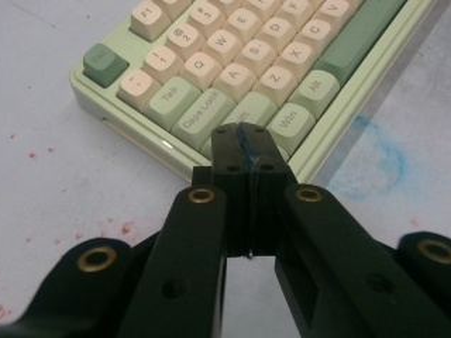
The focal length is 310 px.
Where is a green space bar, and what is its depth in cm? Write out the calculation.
Pixel: (344, 54)
Opposite edges: (346, 24), (372, 43)
Span in pixels = sqrt((372 - 346)^2 + (43 - 24)^2) = 32 px
Actual span: about 1.7 cm
Depth = focal length * actual span / span in pixels = 310 * 1.7 / 32 = 16.5 cm
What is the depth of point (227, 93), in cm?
15.5
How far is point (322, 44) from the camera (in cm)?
15.9
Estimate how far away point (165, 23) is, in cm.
17.4
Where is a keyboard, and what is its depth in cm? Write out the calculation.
Pixel: (274, 64)
Opposite edges: (73, 90), (371, 90)
Span in pixels = 371 - 73 = 298 px
Actual span: about 16.0 cm
Depth = focal length * actual span / span in pixels = 310 * 16.0 / 298 = 16.6 cm
